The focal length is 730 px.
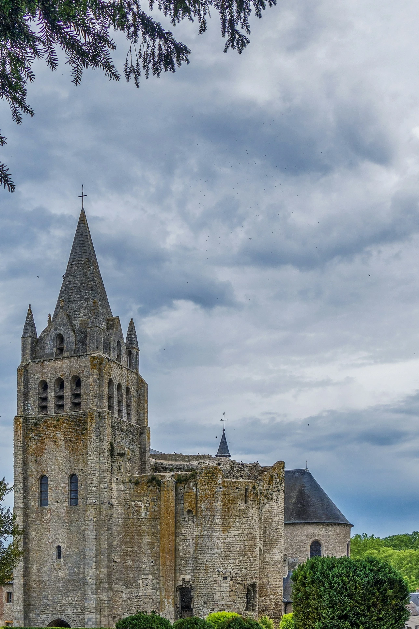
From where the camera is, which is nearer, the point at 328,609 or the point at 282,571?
the point at 328,609

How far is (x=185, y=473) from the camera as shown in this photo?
39.8 metres

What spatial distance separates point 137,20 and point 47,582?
119 feet

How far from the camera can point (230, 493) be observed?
125ft

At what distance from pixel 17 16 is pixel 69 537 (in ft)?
118

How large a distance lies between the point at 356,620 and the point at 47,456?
22.0 m

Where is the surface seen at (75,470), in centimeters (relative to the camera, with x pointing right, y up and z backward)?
(-746, -869, -4070)

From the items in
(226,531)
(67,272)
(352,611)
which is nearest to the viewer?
(352,611)

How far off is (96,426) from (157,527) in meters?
6.43

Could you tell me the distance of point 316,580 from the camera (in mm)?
26106

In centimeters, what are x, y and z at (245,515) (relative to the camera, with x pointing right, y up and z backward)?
(189, -1045, -3822)

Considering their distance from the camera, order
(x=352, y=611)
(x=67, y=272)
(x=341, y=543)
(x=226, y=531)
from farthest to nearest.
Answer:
(x=341, y=543) → (x=67, y=272) → (x=226, y=531) → (x=352, y=611)

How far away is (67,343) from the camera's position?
1715 inches

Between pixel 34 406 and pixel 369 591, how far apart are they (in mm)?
23937

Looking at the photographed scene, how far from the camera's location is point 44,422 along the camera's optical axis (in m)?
42.2

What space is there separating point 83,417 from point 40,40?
34.3m

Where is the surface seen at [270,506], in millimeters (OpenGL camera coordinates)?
(3470, -10947, -41883)

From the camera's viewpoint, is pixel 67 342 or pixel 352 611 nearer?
pixel 352 611

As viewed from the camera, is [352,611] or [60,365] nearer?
[352,611]

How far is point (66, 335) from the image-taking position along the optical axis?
4380 centimetres

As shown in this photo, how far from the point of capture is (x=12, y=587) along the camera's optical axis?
4144 centimetres

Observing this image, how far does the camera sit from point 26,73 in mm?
9106

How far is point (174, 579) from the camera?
38.1 m
